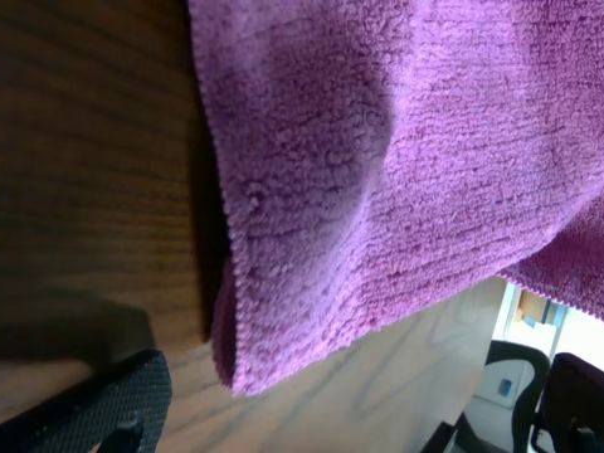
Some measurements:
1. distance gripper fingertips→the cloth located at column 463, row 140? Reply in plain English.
Measured at the fingertips, my distance to the cloth located at column 463, row 140 is 0.097 meters.
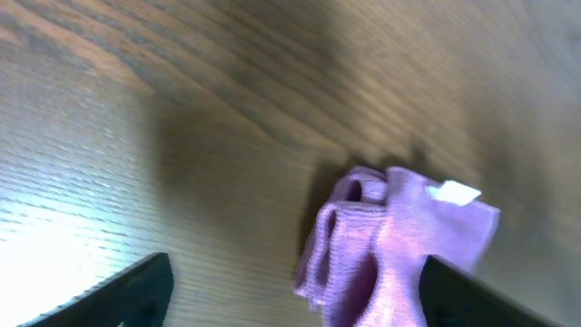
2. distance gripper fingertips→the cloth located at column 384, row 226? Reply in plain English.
Measured at the fingertips, my distance to the cloth located at column 384, row 226 is 0.104 meters.
